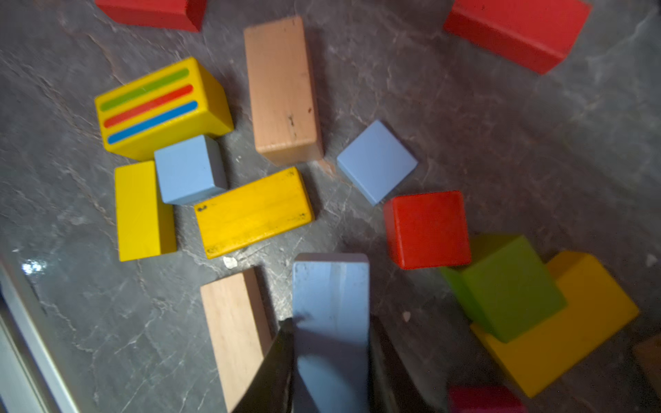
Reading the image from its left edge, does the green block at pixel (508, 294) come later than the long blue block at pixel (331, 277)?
yes
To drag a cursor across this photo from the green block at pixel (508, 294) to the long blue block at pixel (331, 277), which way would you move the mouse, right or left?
left
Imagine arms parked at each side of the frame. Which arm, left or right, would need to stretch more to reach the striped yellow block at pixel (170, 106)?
right
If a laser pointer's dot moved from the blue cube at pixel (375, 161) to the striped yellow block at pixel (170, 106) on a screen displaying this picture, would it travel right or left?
left
